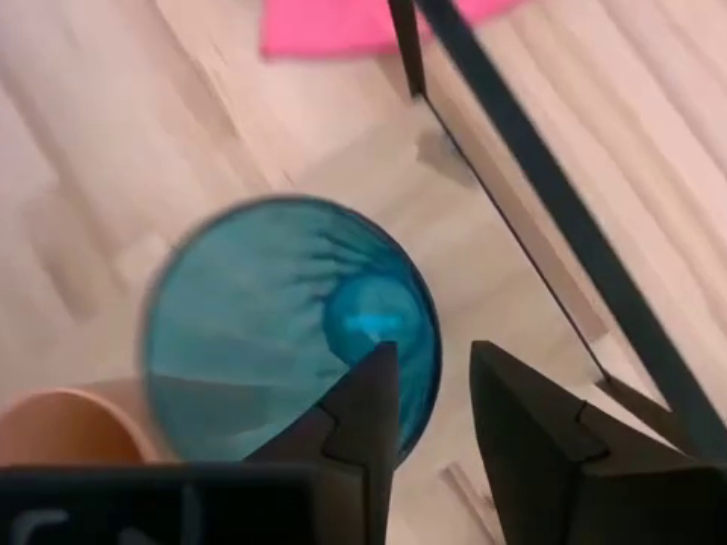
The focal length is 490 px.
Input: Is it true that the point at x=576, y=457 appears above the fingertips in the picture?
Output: no
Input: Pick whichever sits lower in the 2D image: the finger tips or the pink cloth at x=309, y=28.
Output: the finger tips
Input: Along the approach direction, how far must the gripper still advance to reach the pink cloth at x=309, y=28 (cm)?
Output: approximately 29.2 cm
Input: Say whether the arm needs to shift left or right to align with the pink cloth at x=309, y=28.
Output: left
